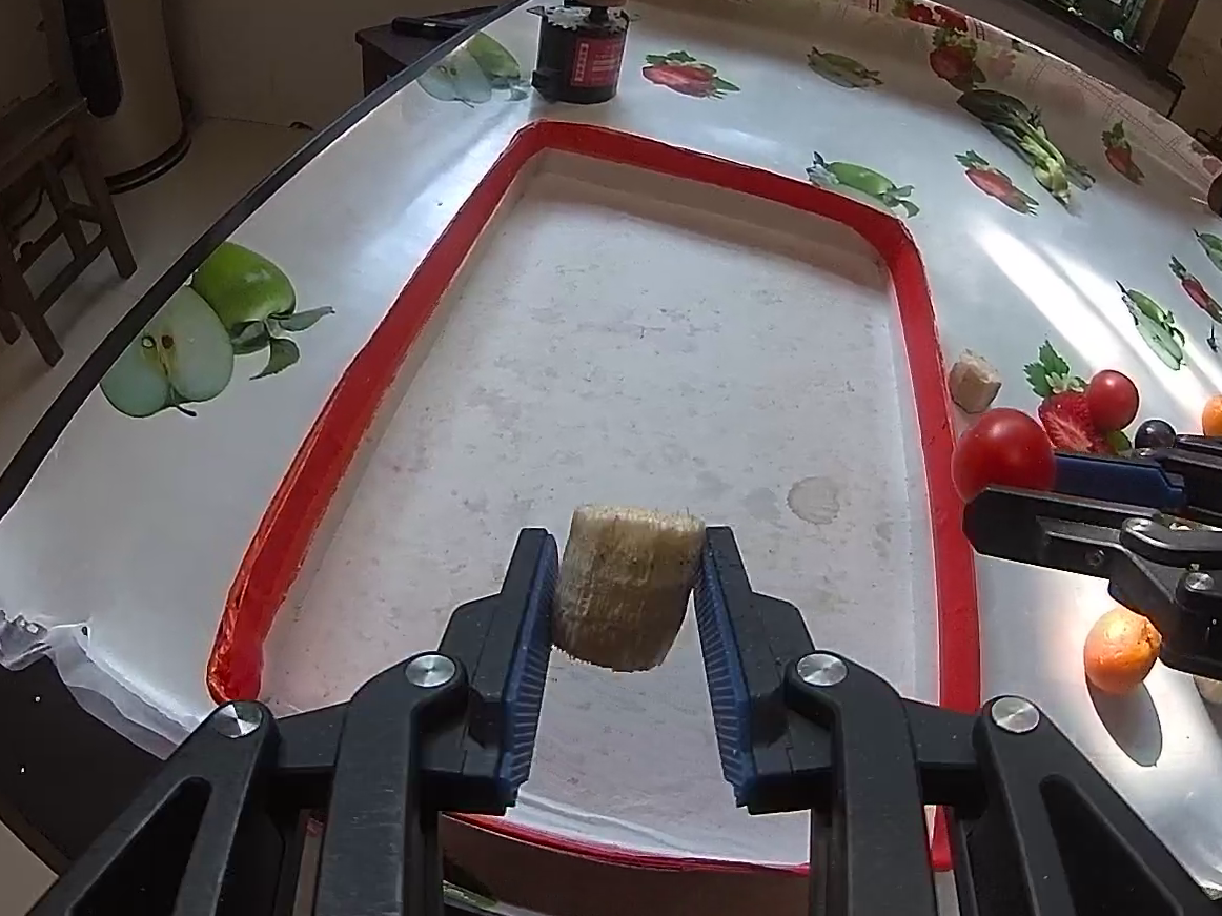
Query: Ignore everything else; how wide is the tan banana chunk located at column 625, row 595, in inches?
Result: 0.9 in
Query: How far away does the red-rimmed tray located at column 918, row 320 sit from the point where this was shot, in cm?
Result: 27.2 cm
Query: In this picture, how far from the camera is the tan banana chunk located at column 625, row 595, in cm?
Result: 10.2 cm
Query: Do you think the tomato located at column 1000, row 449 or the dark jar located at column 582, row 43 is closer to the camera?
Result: the tomato
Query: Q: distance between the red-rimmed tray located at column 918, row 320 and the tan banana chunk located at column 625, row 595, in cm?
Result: 22.5 cm
